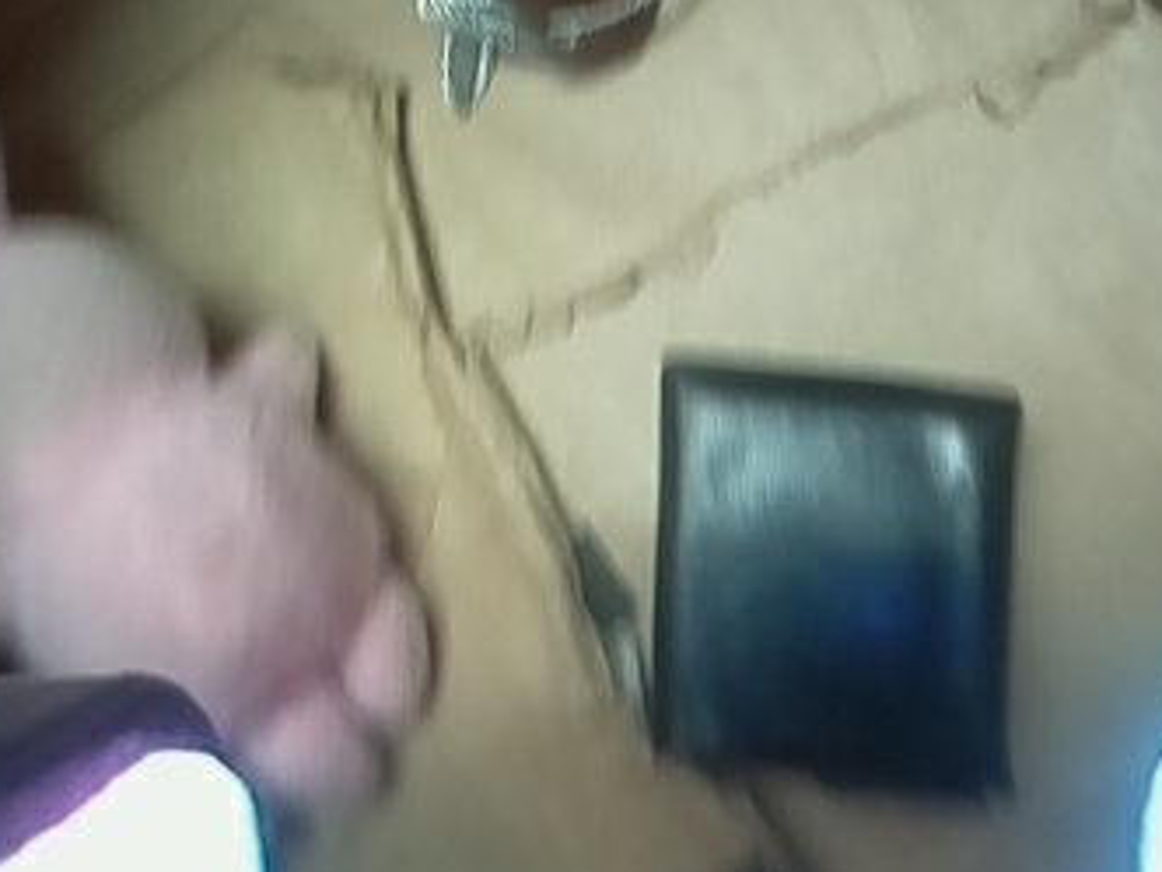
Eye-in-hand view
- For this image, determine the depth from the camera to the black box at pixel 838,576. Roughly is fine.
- 14 cm or so.
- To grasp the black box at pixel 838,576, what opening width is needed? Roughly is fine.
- Close to 4 cm.
